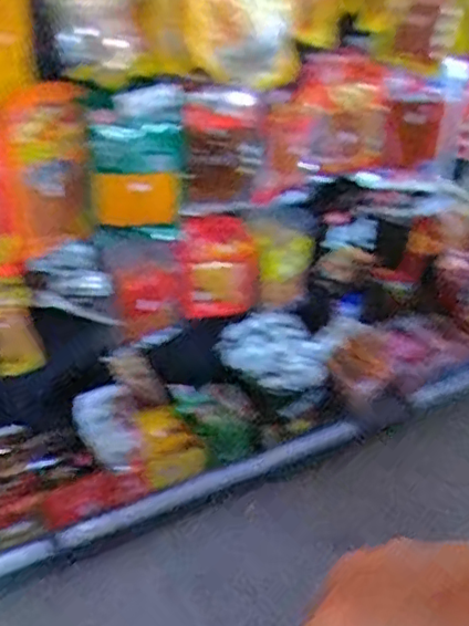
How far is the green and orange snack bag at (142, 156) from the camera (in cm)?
128.4
